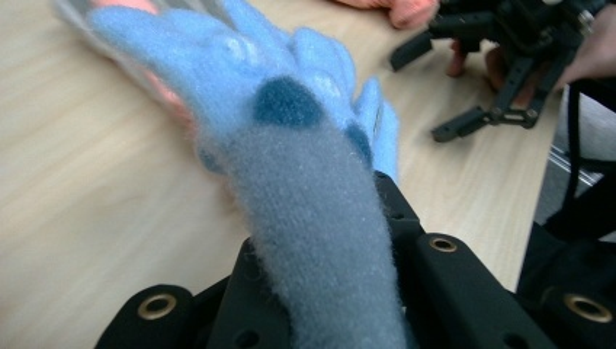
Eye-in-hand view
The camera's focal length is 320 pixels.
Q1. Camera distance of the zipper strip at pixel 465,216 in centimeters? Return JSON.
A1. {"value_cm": null}

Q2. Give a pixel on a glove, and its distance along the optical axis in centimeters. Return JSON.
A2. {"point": [291, 137], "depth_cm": 7.5}

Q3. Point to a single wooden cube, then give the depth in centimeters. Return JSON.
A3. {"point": null, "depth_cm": null}

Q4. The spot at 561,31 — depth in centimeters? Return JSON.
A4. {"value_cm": 22.8}

